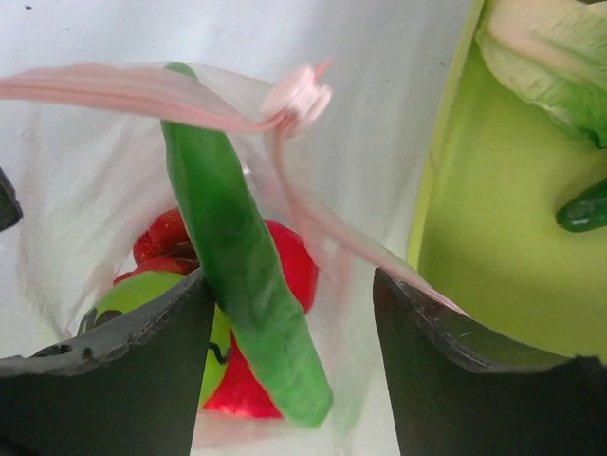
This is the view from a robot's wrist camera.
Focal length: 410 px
From this vantage point, how far off is point column 434, row 192? Roughly is fine.
37 centimetres

From this vantage point, how far off is the zip-top bag located at column 72, row 181? Roughly is fine.
39 centimetres

From this vantage point, how far off is the green pepper located at column 237, row 275? Roughly is fine.
13 centimetres

From this vantage point, how far off is point column 481, row 51? Roughly is fine.
36 centimetres

From this vantage point, how far off is point column 99, row 24? Roughly is fine.
42 centimetres

From this vantage point, how far off is point column 97, row 183? Roughly is fine.
39 centimetres

